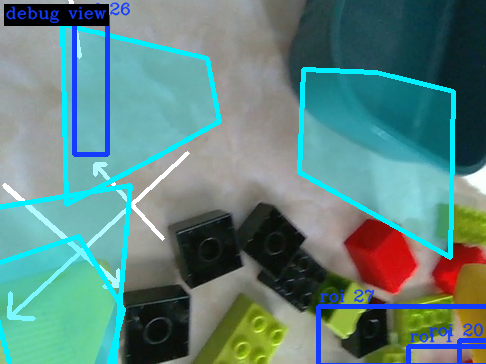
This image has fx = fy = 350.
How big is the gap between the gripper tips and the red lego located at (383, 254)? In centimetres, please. 16.5 cm.
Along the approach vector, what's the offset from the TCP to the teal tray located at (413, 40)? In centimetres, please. 24.4 cm.
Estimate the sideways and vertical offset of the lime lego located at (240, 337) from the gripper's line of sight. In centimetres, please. Left: 2.5 cm and down: 10.9 cm.
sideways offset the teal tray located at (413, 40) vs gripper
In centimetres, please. Right: 11.0 cm.
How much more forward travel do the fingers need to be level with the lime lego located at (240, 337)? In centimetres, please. 6.2 cm.
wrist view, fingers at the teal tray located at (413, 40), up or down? Up.
